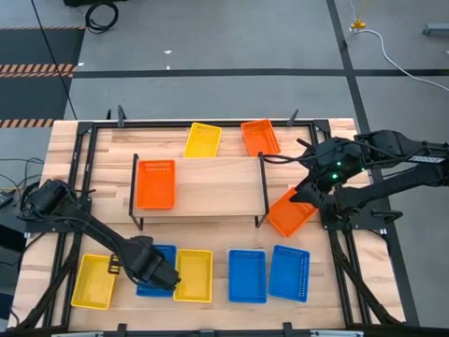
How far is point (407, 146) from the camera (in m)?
0.627
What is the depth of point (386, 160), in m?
0.610
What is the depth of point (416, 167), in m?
0.784
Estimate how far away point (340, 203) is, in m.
0.916
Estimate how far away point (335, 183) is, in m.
0.707
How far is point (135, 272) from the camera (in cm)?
68.5
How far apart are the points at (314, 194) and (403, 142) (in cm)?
21.0
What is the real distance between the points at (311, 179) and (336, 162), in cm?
18.1
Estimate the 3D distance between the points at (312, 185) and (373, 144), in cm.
15.2
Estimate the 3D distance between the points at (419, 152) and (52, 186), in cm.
80.6
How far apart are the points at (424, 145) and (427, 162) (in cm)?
4.4
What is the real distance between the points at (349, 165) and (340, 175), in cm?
5.5
